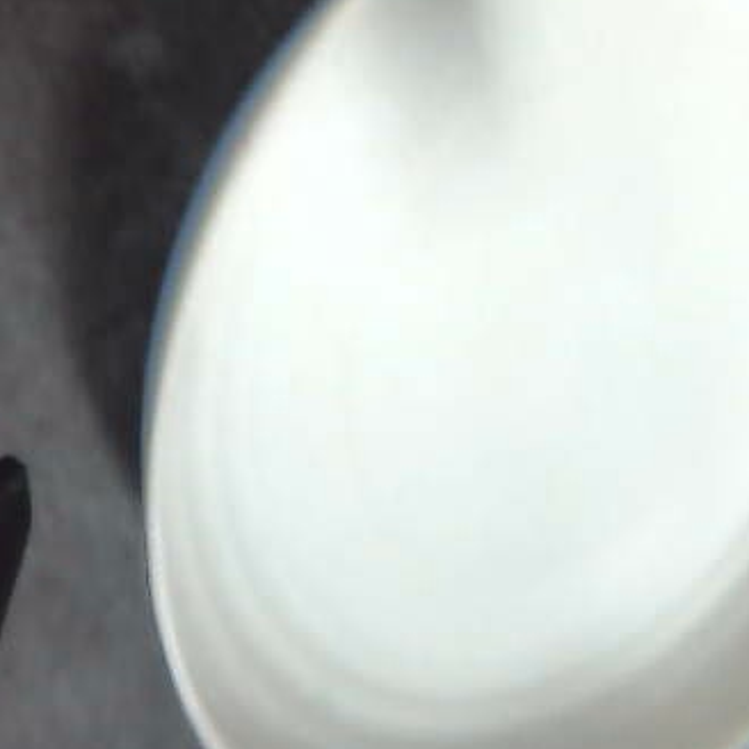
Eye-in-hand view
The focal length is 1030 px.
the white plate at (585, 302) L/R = right
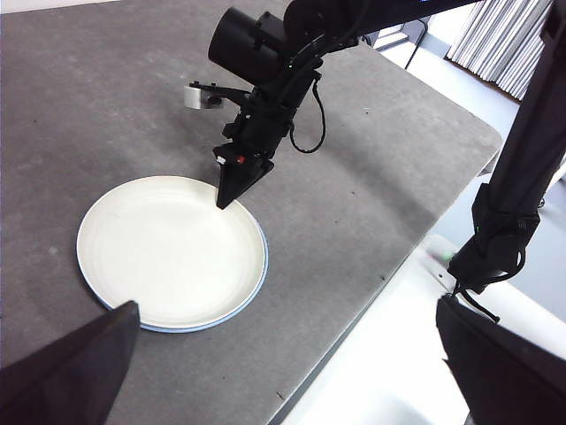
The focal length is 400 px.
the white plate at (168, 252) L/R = left
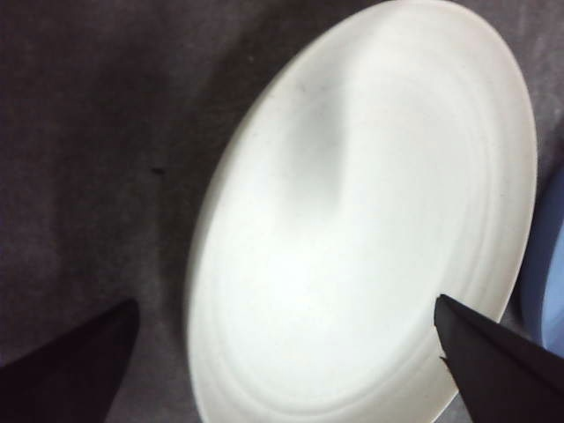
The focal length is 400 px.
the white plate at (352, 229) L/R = right
